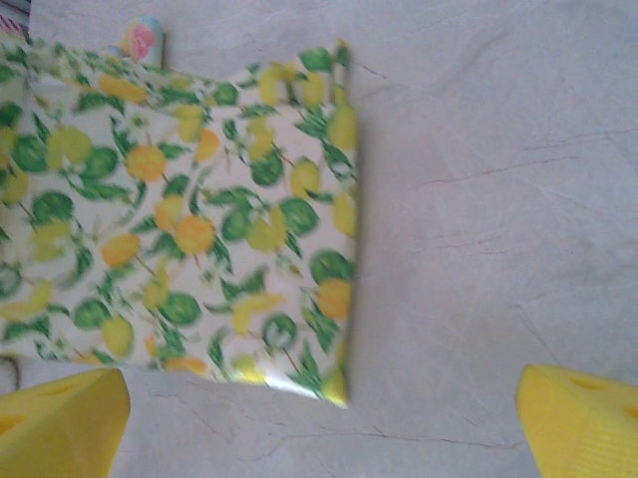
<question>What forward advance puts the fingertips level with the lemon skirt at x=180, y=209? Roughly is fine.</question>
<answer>14 centimetres.</answer>
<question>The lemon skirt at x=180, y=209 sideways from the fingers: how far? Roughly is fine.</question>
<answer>Left: 8 centimetres.</answer>
